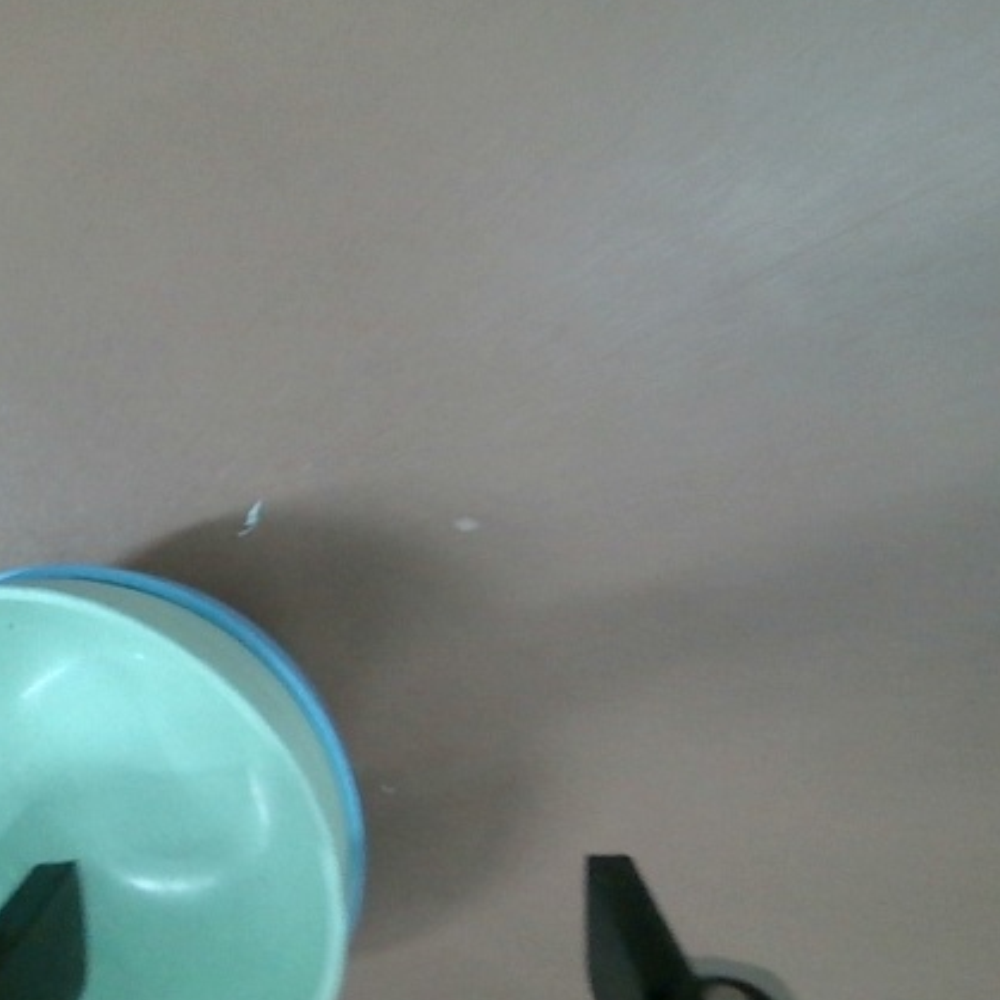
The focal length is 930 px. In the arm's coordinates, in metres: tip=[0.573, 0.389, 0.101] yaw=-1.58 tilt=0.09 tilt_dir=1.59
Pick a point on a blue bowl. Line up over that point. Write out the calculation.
Blue bowl: at (309, 698)
Going straight down, the gripper lands at: (389, 711)
Offset right in the image ≈ -0.014 m
Offset up in the image ≈ 0.017 m
Image right, in the arm's axes = (cos(yaw), sin(yaw)) = (cos(-1.58), sin(-1.58)) = (-0.009, -1.000)
Image up, in the arm's axes = (-sin(yaw), cos(yaw)) = (1.000, -0.009)
Move = offset right · image right + offset up · image up = -0.014 · (-0.009, -1.000) + 0.017 · (1.000, -0.009) = (0.017, 0.014) m
Target = tip + move = (0.573, 0.389) + (0.017, 0.014) = (0.590, 0.403) m
Distance to move = √(0.017² + 0.014²) = 0.022 m
Lined up to begin with (within 0.02 m)? 0.022 ≥ 0.02, so no
